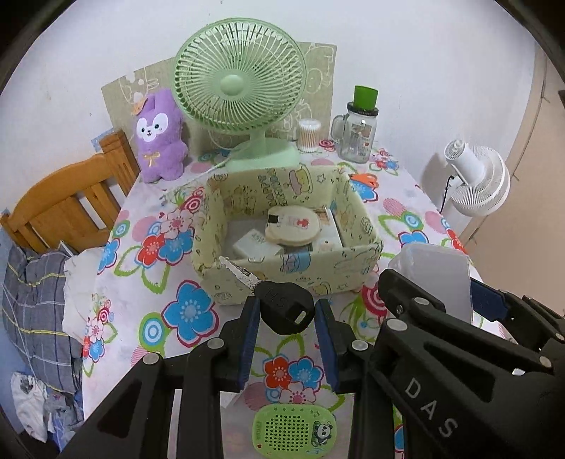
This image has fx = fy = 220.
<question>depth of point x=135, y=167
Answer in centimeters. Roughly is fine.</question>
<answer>48 centimeters</answer>
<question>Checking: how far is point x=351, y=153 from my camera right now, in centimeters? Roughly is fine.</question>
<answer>46 centimeters</answer>
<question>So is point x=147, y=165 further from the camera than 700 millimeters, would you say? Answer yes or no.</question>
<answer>no</answer>
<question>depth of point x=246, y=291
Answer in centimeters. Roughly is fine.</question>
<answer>24 centimeters</answer>
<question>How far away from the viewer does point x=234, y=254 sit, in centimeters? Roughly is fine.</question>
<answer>30 centimeters</answer>
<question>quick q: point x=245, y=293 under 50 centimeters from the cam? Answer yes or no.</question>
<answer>yes</answer>
